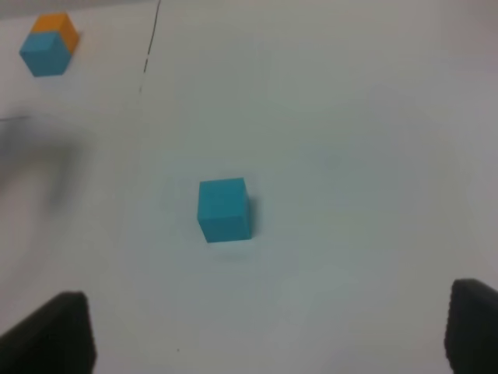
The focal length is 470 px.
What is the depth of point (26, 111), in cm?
55.1
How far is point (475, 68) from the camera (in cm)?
52.9
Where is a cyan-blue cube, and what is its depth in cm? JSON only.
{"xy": [224, 209], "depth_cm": 39.2}
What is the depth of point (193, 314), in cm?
37.5
